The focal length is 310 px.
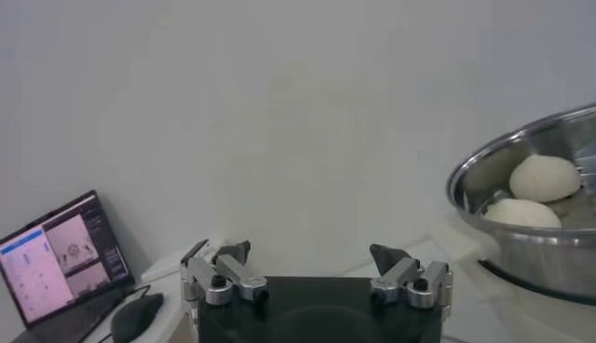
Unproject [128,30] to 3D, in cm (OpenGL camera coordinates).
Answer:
(-37.3, 31.0, -66.1)

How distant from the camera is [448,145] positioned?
64.2 centimetres

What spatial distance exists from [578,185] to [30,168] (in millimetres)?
1109

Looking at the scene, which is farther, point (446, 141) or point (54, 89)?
point (54, 89)

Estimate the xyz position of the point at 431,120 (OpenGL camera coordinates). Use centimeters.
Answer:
(27.4, 10.7, -63.1)

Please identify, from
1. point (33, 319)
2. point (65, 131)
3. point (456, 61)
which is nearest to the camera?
point (456, 61)

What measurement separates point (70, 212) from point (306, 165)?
1.989 ft

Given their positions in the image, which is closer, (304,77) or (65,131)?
(304,77)

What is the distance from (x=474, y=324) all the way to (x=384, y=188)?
0.306 m

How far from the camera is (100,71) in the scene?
690mm

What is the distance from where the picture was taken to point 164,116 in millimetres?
697

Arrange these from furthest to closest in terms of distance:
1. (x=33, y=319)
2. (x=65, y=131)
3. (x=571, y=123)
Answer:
1. (x=33, y=319)
2. (x=65, y=131)
3. (x=571, y=123)

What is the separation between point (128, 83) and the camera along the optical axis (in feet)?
2.261

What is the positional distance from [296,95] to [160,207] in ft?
1.414

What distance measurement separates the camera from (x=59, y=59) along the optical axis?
2.280 feet

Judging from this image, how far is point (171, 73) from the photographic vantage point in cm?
67.2

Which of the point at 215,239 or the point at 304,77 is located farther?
the point at 215,239

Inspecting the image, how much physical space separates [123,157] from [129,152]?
0.077ft

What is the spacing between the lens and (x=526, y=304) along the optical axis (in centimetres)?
31.7

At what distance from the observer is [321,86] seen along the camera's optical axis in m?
0.641

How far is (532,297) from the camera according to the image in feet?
0.990

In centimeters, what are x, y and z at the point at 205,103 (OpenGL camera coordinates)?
(-20.9, 15.2, -68.0)

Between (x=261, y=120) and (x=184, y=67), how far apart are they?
0.663 feet
